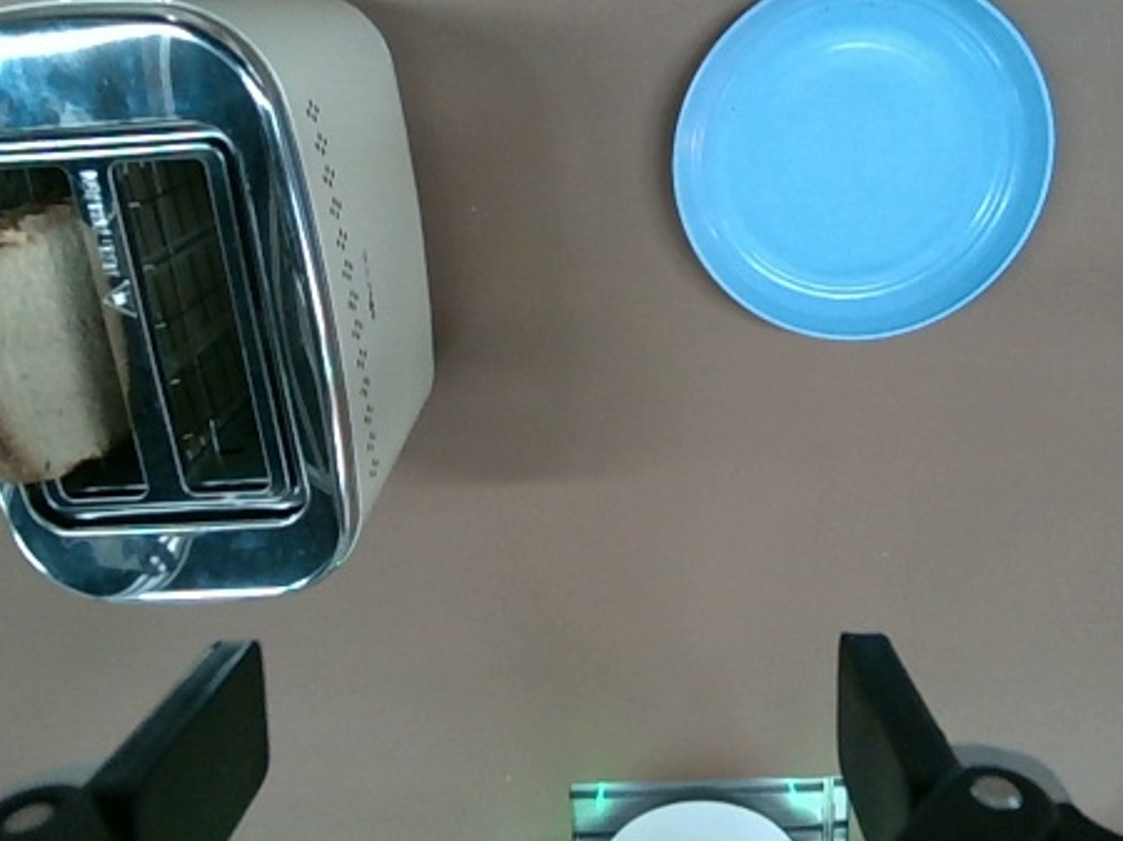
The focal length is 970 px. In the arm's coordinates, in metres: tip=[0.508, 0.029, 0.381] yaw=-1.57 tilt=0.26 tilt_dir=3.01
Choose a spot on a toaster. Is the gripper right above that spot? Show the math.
Toaster: at (163, 295)
Spot straight below the gripper: (623, 163)
Offset right in the image ≈ -0.180 m
Offset up in the image ≈ -0.015 m
Image right, in the arm's axes = (cos(yaw), sin(yaw)) = (cos(-1.57), sin(-1.57)) = (0.001, -1.000)
Image up, in the arm's axes = (-sin(yaw), cos(yaw)) = (1.000, 0.001)
Move = offset right × image right + offset up × image up = -0.180 × (0.001, -1.000) + (-0.015) × (1.000, 0.001) = (-0.015, 0.180) m
Target = tip + move = (0.508, 0.029) + (-0.015, 0.180) = (0.493, 0.209) m
Length of the move = √((-0.015)² + 0.180²) = 0.181 m
Lined up (within 0.02 m)? 0.181 ≥ 0.02, so no
